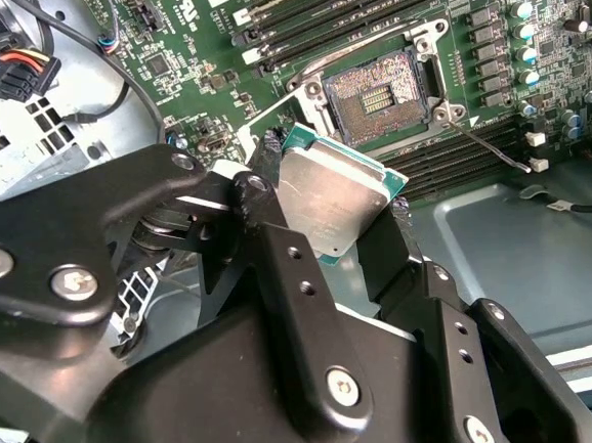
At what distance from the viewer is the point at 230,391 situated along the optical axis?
0.062 m

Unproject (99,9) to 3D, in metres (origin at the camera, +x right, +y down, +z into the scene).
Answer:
(-0.116, -0.126, 0.236)

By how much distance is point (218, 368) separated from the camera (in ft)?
0.210

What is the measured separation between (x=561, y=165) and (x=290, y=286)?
280 millimetres

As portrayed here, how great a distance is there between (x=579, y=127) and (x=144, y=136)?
29.8 centimetres

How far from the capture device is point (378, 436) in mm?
66

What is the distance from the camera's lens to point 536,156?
26.4cm

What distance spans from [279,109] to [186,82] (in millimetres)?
62

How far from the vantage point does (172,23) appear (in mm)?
239

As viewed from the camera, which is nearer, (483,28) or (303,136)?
(303,136)

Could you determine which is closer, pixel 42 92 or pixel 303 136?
pixel 303 136

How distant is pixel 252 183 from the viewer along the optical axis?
11.5 cm

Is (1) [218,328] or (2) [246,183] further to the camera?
(2) [246,183]

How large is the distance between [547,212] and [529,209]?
1.2cm

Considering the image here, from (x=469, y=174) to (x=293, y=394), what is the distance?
0.863 feet

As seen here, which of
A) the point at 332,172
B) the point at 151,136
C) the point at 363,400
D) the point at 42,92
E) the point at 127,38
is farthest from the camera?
the point at 151,136

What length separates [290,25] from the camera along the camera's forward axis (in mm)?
235

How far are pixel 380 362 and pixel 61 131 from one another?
27.7 centimetres

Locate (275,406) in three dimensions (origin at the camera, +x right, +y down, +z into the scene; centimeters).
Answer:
(-0.3, 2.9, 6.3)

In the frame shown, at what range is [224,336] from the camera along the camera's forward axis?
7.0 cm

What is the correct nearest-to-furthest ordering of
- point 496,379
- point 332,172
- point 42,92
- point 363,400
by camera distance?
point 363,400
point 496,379
point 332,172
point 42,92

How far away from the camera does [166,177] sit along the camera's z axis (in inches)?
3.81

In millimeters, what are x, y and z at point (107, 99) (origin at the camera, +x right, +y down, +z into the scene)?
(-129, -83, 274)
